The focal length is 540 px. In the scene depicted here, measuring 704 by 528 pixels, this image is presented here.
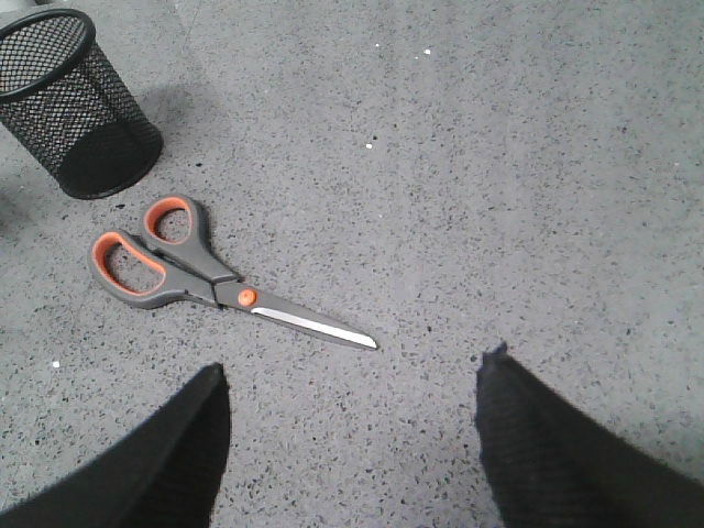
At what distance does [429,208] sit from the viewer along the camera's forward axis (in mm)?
325

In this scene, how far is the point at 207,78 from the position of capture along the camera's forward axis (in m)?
0.451

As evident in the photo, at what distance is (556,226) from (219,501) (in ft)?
0.812

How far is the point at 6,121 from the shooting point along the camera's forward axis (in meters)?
0.337

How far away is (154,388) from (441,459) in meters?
0.156

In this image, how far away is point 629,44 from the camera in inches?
14.61

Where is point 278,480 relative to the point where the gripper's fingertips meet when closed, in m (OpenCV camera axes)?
(-0.036, 0.073, 0.133)

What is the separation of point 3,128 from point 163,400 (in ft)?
1.070

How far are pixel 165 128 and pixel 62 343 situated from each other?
0.184 metres

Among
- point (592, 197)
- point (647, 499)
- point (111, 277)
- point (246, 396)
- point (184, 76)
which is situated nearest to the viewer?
point (647, 499)

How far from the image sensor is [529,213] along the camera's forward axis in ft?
1.009

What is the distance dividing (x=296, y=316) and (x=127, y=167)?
0.616ft

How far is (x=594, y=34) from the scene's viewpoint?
0.385 meters

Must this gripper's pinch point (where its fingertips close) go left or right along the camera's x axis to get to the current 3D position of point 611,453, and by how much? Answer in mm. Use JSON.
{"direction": "right", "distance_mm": 35}

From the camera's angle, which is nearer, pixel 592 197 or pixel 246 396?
pixel 246 396

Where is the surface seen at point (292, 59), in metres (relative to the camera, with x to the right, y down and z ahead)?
(-0.052, -0.158, 0.443)

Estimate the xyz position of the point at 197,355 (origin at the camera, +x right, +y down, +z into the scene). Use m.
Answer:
(-0.087, 0.057, 0.298)

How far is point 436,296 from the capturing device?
0.949 feet

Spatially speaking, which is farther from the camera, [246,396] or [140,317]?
[140,317]

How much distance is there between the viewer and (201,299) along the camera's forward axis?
0.310m

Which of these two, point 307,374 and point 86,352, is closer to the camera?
point 307,374

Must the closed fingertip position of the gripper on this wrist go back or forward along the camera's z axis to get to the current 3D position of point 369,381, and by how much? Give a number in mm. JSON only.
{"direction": "forward", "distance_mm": 152}

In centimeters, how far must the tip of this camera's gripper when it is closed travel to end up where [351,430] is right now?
14.9

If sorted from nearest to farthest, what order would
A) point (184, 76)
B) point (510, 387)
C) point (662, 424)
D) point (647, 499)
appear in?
point (647, 499)
point (510, 387)
point (662, 424)
point (184, 76)

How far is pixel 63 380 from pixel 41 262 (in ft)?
0.323

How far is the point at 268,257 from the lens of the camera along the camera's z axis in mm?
327

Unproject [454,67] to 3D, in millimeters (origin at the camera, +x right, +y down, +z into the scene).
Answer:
(72, -135, 396)
